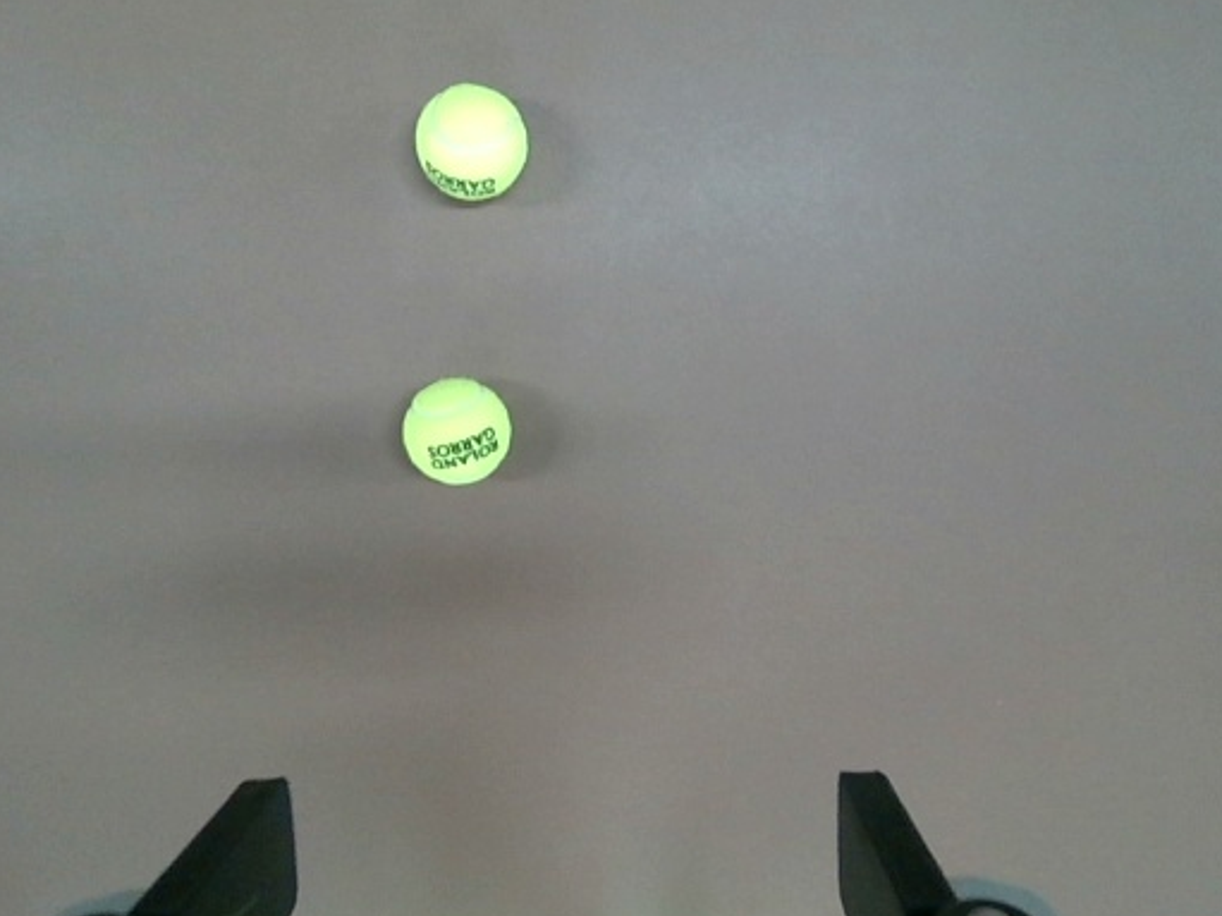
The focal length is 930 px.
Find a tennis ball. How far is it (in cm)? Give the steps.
Location: (469, 132)
Endpoints: (472, 84), (472, 199)
Apparent span = 199 − 84 = 115 px
Actual span ≈ 6.5 cm
Distance from the camera = focal length × actual span ÷ apparent span = 930 × 6.5 ÷ 115 = 52.6 cm
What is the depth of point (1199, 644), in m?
0.67
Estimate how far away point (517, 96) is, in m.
0.59
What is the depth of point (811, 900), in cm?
69.7
